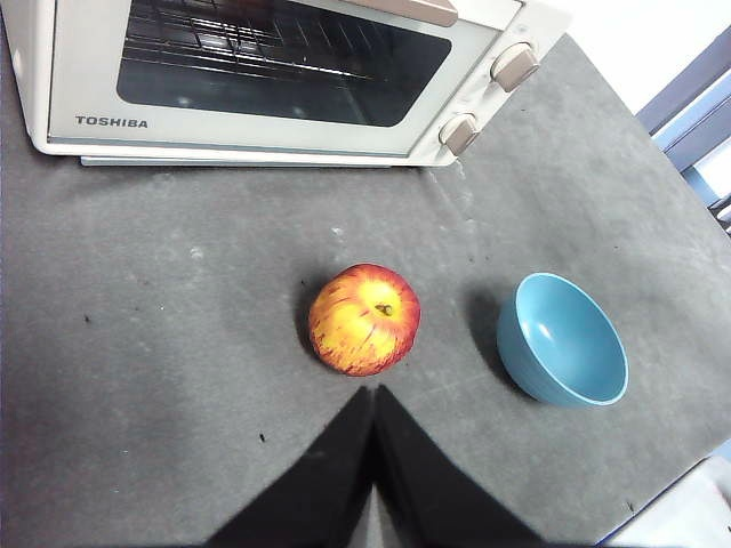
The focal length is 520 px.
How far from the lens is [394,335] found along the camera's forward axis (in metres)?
0.337

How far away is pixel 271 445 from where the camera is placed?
0.319 metres

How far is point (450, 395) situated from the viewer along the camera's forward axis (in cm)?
41.1

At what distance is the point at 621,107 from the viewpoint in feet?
3.337

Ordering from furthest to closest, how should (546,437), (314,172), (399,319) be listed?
(314,172)
(546,437)
(399,319)

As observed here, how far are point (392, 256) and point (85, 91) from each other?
0.262 metres

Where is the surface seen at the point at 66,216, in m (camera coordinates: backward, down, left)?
(-0.334, -0.037, 0.197)

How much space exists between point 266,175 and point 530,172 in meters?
0.386

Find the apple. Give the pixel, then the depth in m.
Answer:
(363, 321), 0.331 m

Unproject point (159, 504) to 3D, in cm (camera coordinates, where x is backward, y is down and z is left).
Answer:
(-27.3, 12.0, 11.2)

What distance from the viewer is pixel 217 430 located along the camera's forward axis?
30.7cm

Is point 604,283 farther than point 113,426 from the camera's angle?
Yes

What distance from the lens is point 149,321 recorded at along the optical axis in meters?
0.323

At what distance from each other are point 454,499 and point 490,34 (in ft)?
1.272

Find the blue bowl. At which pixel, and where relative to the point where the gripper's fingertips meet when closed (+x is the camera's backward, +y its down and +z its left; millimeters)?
[562, 338], offset (-366, 31, -176)

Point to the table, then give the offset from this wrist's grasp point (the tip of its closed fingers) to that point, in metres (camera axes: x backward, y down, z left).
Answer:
(173, 365), offset (-0.192, 0.026, 0.123)

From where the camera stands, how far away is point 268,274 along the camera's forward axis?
387 millimetres

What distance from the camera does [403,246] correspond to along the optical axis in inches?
18.94

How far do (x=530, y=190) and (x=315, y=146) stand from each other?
1.108 ft
